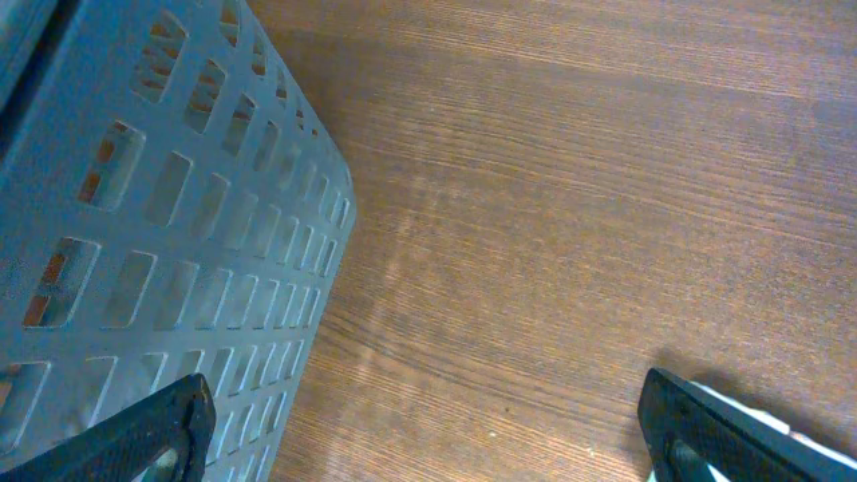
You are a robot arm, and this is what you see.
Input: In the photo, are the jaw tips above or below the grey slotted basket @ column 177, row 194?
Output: Below.
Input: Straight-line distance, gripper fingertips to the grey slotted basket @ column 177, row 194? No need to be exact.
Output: Around 12cm.
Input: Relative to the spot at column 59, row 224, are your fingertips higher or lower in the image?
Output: Lower.
